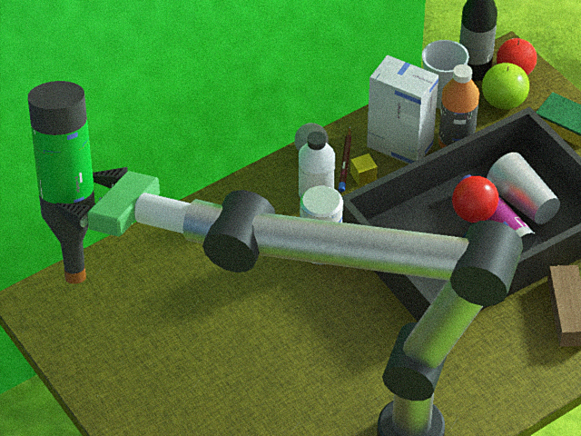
The range from the camera to pixel <452, 72> is 2.98 metres.
From the viewpoint of this photo, the bottle at <315, 163> is 2.84 metres away.
The z-distance from the camera to pixel <518, 280> is 2.77 metres.
Along the camera's viewing axis, pixel <319, 265> is 2.83 metres out.
The range from the camera to the block at <566, 303> is 2.73 metres.
Measured from the camera, pixel <293, 47> is 3.27 metres away.
Seen from the camera, pixel <437, 192> lies at a depth of 2.93 metres.
The camera's distance to pixel <556, 146> is greater than its distance to pixel <206, 208> by 0.55 metres.
